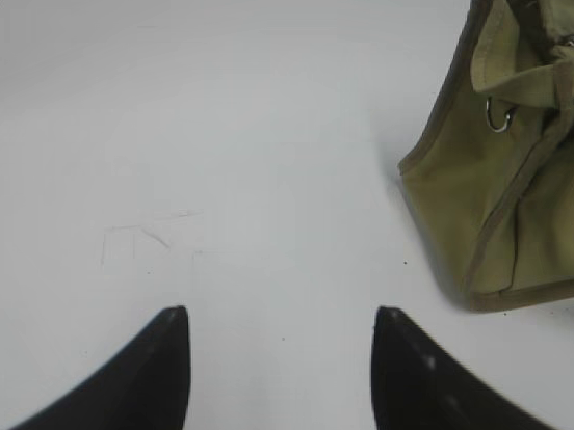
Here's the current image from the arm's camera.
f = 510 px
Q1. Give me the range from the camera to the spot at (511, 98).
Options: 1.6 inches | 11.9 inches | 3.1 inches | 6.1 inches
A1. 11.9 inches

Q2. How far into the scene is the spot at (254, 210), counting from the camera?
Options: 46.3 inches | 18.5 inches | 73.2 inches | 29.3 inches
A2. 18.5 inches

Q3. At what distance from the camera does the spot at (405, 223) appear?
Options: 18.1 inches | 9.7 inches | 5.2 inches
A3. 18.1 inches

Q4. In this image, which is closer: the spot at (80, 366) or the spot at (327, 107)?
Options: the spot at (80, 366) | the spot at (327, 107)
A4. the spot at (80, 366)

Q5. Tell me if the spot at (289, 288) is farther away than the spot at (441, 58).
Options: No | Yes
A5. No

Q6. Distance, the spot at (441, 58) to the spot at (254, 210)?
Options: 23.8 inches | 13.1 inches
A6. 13.1 inches

